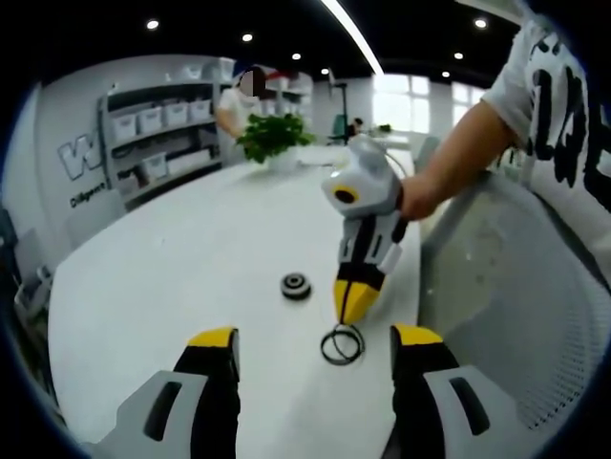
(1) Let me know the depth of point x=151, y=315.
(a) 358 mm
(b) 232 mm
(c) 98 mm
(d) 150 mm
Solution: (b) 232 mm
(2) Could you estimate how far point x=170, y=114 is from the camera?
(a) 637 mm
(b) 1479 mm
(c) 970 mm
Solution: (b) 1479 mm
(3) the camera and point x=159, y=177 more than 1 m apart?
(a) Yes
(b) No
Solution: (a) Yes
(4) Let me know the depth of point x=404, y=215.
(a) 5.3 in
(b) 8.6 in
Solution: (b) 8.6 in
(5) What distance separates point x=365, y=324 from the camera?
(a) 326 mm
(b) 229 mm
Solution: (b) 229 mm
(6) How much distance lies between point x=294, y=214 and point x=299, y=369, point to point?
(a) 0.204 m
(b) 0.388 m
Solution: (b) 0.388 m
